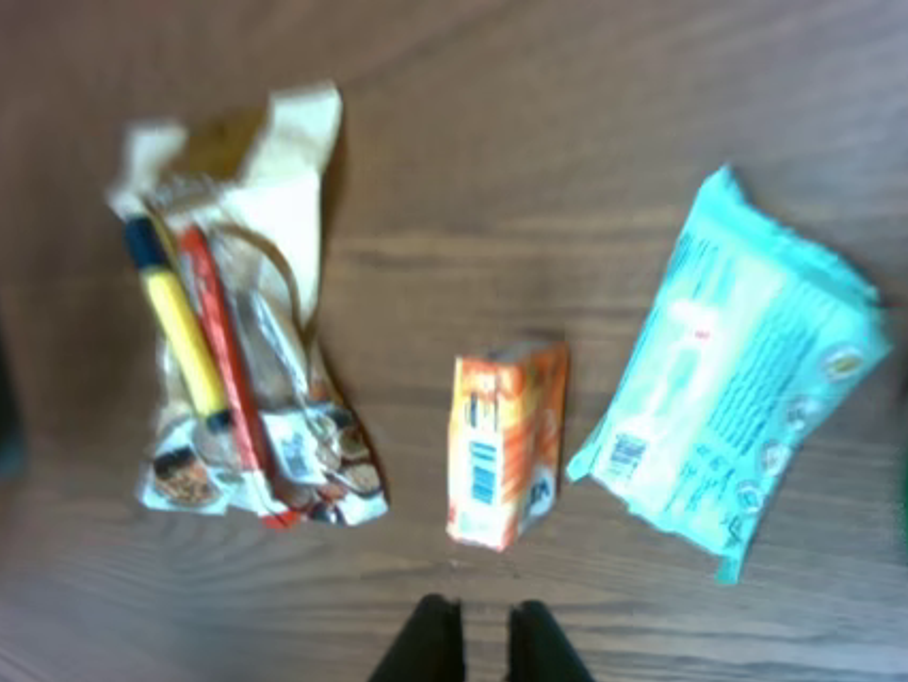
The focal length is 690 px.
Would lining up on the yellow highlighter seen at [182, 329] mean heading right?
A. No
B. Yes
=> A
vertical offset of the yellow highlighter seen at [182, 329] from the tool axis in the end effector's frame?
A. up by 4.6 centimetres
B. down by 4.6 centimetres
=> B
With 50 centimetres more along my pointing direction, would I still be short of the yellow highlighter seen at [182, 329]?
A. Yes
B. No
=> B
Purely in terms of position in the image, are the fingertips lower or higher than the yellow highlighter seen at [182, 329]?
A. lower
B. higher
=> A
